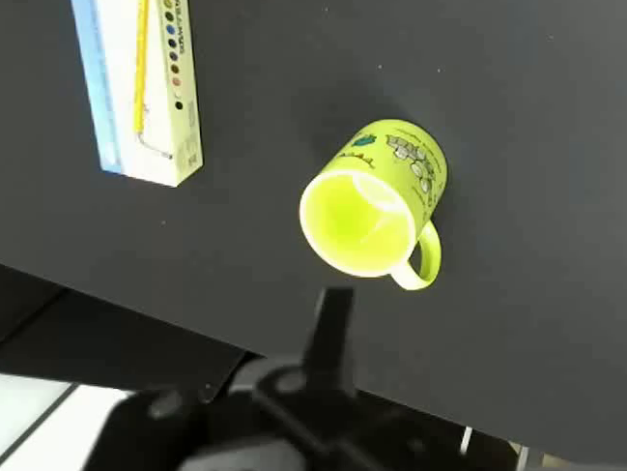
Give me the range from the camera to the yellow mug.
21.5 inches
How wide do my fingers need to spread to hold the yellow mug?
3.8 inches
